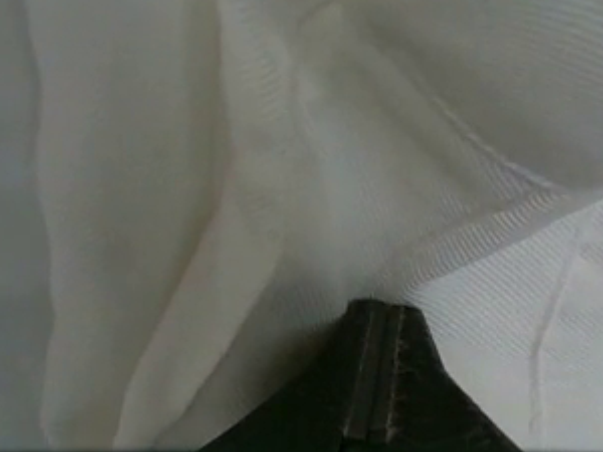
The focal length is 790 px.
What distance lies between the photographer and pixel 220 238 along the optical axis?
0.144m

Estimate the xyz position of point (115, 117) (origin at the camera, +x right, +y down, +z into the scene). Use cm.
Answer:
(-3.0, -1.8, 13.6)

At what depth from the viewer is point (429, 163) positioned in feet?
0.468

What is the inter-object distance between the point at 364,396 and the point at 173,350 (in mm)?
61

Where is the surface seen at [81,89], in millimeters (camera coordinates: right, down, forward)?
(-35, -22, 132)

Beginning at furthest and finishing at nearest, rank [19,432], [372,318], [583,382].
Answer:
1. [583,382]
2. [19,432]
3. [372,318]

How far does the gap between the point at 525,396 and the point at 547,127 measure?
71 mm

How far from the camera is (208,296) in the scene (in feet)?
0.477

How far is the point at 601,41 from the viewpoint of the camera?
13.6cm

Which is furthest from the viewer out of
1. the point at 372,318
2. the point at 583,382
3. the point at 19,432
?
the point at 583,382

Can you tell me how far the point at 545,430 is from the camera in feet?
0.617

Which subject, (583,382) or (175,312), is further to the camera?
(583,382)

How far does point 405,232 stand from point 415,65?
0.100ft

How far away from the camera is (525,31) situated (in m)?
0.133

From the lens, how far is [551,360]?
0.181 meters

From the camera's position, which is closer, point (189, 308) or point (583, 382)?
point (189, 308)

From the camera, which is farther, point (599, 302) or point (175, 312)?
point (599, 302)

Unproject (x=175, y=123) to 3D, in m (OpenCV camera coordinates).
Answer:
(-0.021, -0.017, 0.138)

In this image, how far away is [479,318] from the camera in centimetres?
16.7

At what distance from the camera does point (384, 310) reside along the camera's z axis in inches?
5.48

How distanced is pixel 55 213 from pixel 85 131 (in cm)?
1.5

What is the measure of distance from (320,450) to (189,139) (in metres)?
0.074
